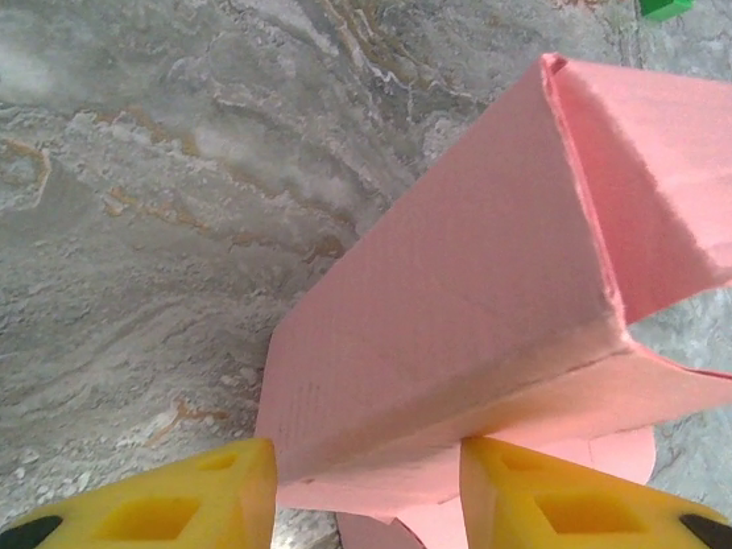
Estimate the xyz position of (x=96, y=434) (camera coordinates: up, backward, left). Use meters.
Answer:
(-0.036, -0.115, 0.061)

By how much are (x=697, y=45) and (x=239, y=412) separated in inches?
17.29

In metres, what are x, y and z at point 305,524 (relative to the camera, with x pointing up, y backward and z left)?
(-0.071, -0.147, 0.017)

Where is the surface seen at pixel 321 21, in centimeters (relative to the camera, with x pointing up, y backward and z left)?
(8.2, -16.6, 1.5)

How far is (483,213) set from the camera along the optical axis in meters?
0.079

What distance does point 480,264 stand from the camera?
77 mm

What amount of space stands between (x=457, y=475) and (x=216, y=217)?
0.088 metres

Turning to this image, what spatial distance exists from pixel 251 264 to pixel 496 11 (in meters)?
0.169

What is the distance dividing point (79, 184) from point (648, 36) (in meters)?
0.358

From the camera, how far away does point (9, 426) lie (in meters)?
0.105

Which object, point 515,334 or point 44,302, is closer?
point 515,334

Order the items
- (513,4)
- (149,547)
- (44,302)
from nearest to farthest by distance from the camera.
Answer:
(149,547), (44,302), (513,4)

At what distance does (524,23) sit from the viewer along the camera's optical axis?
0.244 m

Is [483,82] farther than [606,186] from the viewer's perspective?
Yes

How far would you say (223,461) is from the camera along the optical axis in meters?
0.080

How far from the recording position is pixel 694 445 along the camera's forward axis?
32.1 centimetres

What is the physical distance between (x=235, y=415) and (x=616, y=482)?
0.313 ft

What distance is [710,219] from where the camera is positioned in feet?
0.221

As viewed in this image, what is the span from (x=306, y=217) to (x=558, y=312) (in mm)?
104

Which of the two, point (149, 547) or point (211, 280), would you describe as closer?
point (149, 547)

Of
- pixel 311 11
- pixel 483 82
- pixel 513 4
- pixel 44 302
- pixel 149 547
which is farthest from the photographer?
pixel 513 4

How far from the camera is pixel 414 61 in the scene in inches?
7.59

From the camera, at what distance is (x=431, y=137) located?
0.195 m
